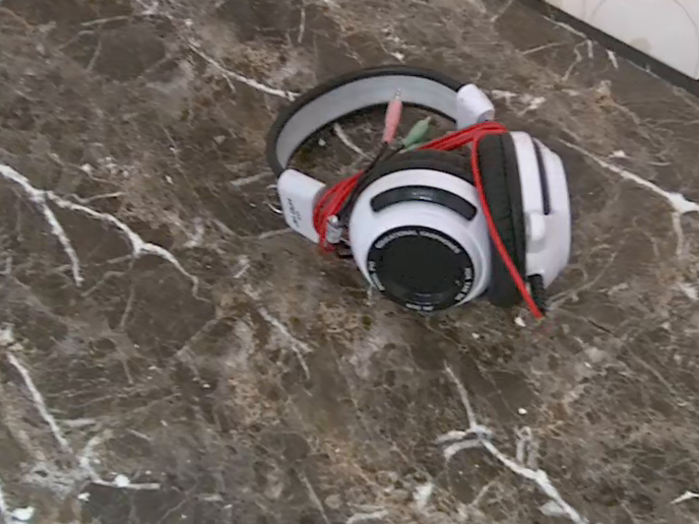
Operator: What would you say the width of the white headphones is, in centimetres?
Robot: Approximately 14.7 cm.
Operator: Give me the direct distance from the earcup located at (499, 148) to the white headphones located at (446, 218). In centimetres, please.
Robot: It's about 5.2 cm.
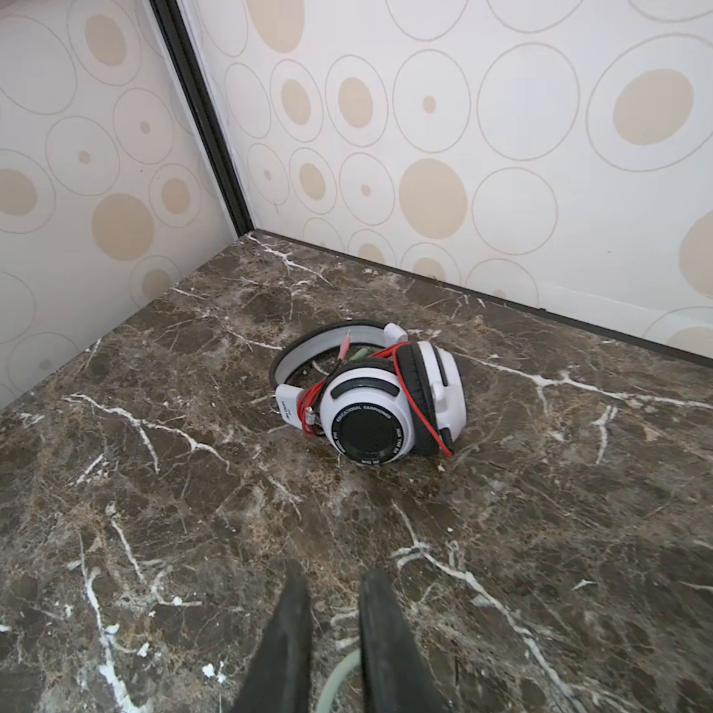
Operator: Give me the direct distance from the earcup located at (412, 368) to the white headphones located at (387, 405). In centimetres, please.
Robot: It's about 3.8 cm.
